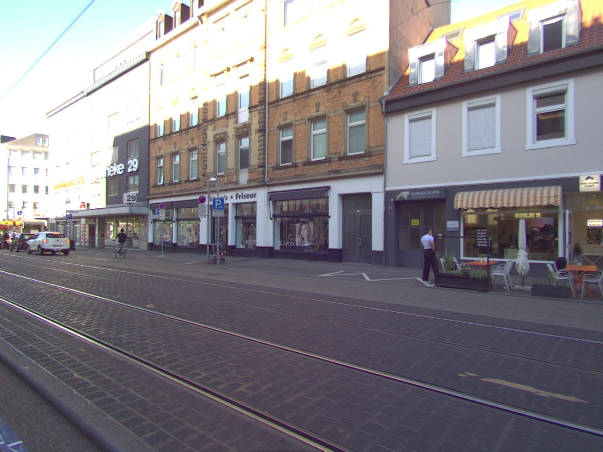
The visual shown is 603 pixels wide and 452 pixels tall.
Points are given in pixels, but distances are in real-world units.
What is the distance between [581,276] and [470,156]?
259 inches

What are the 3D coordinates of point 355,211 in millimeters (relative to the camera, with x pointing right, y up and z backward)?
(2679, 722, -18750)

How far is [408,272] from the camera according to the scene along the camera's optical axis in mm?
15053

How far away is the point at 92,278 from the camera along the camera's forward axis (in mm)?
10972

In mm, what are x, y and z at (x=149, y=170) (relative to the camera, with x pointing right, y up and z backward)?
(-12667, 4522, -30626)

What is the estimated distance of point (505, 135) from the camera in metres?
14.5

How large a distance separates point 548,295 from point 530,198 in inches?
188

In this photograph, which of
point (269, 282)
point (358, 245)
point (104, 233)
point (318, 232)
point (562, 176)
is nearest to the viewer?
point (269, 282)

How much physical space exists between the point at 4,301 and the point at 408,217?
630 inches

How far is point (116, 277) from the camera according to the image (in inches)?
466

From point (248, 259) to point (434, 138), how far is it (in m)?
11.4

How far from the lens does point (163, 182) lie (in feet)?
95.6

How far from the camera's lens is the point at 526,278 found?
44.0ft

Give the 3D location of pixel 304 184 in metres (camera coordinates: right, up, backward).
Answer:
(0.17, 2.19, -20.32)

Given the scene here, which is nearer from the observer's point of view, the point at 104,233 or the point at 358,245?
the point at 358,245

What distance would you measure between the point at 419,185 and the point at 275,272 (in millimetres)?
7144

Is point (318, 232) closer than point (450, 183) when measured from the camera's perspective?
No

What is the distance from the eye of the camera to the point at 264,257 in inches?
859

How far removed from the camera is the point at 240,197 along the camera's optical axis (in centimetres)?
2318

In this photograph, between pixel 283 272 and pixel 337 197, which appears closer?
pixel 283 272

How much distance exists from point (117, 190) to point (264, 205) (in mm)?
19298

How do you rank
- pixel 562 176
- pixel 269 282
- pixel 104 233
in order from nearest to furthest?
pixel 269 282 < pixel 562 176 < pixel 104 233

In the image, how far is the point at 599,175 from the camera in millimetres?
12310
